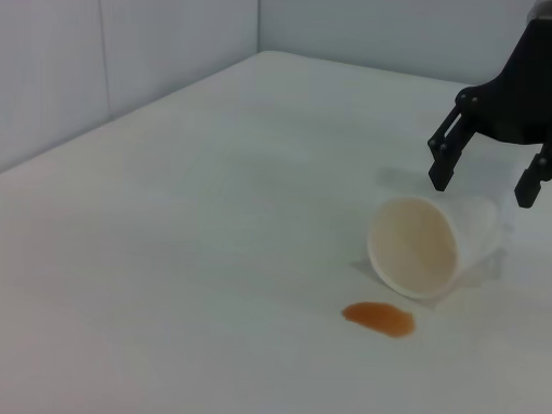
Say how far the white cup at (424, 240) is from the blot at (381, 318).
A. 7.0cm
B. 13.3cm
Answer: A.
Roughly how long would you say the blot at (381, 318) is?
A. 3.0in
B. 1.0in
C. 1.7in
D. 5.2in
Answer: C.
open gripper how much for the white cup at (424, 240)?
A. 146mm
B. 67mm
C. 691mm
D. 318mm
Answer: B.
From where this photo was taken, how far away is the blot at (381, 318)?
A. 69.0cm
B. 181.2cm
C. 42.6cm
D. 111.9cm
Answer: C.
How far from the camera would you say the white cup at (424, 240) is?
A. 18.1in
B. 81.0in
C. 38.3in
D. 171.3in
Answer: A.
